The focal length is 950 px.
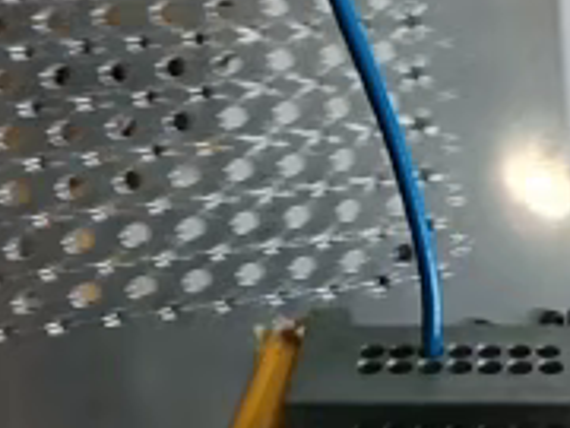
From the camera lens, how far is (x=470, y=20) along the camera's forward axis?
0.367 m

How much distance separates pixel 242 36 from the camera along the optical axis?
1.197 feet

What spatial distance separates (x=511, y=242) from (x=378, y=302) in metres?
0.059

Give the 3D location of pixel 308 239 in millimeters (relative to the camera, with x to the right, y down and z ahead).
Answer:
(9, 10, 371)

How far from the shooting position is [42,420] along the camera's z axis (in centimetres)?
37.3

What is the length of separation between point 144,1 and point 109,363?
13.4cm

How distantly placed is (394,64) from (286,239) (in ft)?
0.259

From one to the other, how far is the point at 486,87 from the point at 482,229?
0.057 metres

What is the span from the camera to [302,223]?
1.216 ft

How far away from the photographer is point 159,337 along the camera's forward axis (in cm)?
37.2

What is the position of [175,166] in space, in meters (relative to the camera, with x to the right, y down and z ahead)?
(-0.040, -0.018, 0.368)

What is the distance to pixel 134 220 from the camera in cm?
36.9

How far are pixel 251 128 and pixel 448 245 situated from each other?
89 millimetres

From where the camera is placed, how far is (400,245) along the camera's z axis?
375mm

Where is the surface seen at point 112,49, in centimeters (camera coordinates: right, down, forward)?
(-6.2, -6.0, 36.4)

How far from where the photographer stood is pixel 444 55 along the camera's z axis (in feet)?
1.206

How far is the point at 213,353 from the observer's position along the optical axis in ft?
1.225

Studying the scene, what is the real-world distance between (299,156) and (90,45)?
8.5 centimetres
